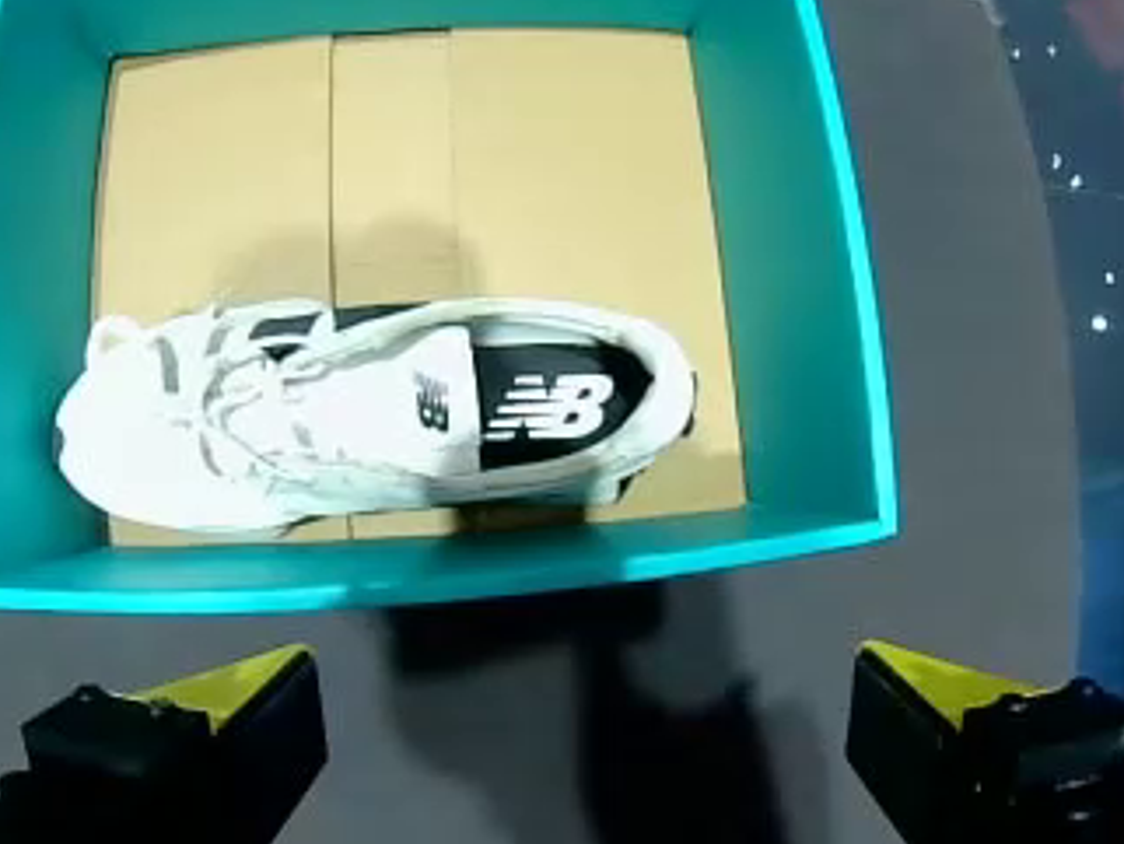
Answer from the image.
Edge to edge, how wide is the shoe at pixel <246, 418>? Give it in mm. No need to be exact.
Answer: 75 millimeters
